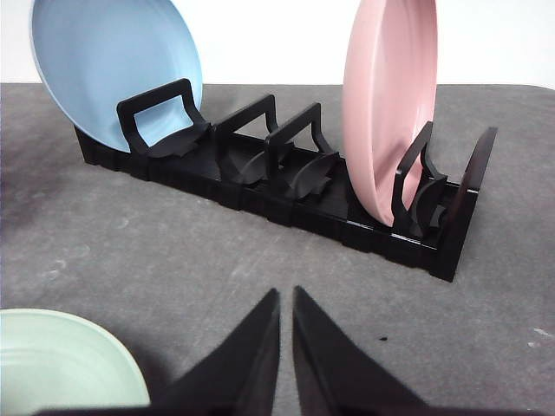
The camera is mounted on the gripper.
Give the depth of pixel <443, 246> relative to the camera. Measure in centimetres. 28.2 centimetres
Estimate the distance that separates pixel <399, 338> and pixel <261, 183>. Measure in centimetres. 19.3 centimetres
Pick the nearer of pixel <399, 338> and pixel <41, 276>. Pixel <399, 338>
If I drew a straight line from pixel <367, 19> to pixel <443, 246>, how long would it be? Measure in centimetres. 16.2 centimetres
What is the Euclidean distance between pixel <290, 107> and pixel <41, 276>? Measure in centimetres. 41.3 centimetres
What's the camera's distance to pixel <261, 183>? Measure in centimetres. 37.9 centimetres
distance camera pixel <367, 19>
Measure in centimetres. 22.5 centimetres
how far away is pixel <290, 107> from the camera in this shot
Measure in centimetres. 59.8 centimetres
